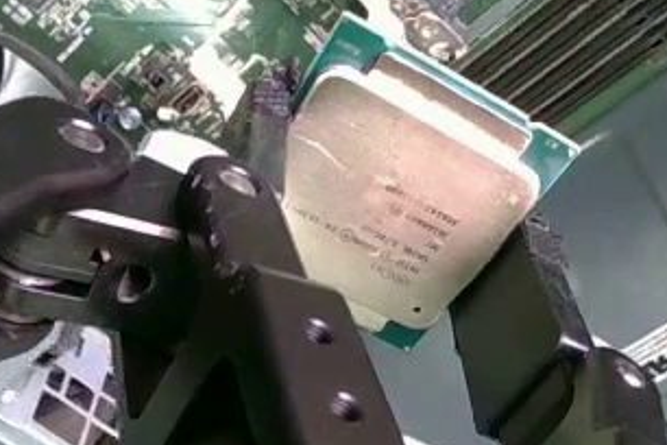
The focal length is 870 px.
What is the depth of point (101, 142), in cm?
10.9
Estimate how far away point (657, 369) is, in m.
0.218
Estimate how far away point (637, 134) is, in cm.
28.4
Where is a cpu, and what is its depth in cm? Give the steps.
Location: (402, 212)
Edge pixels: (288, 128), (496, 251)
Span in the image = sqrt((496 - 288)^2 + (251 - 128)^2) = 242 px
True span ≈ 4.3 cm
Depth = focal length * true span / span in the image = 870 * 4.3 / 242 = 15.5 cm
